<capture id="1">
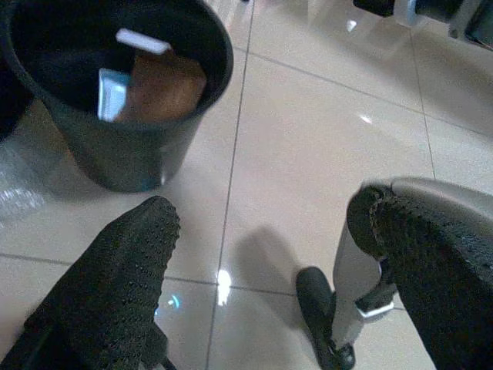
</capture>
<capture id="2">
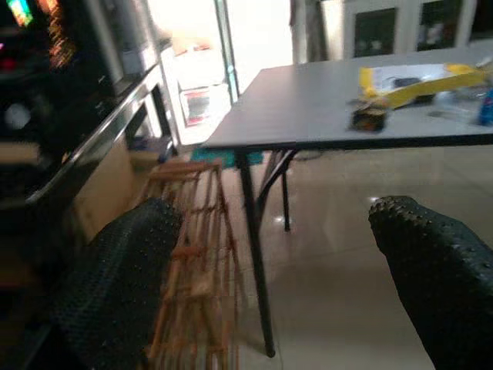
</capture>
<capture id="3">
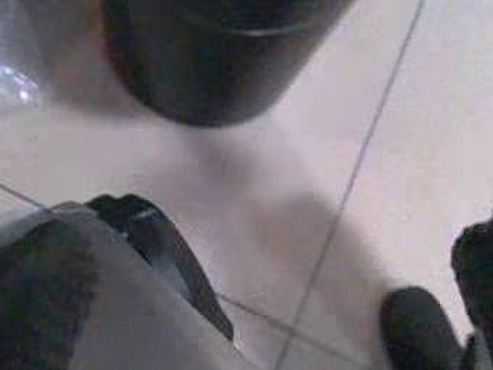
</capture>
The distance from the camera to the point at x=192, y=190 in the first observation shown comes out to 63.5 cm.
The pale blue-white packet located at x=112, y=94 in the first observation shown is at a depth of 51.1 cm.
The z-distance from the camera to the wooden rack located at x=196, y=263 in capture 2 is 67.9 cm.
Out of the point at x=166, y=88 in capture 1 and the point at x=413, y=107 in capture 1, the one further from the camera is the point at x=413, y=107 in capture 1.
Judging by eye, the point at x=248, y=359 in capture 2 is 90.4 cm from the camera.
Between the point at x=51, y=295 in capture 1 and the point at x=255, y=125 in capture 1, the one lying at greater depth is the point at x=255, y=125 in capture 1.
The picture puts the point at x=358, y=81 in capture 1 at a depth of 89.3 cm.
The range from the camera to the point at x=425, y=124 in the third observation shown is 65.6 cm.
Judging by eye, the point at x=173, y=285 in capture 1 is 56.3 cm from the camera.
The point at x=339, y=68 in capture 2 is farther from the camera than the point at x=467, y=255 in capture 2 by 79.6 cm.
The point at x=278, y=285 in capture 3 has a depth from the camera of 56.7 cm.
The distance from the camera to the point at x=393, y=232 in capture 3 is 61.0 cm.
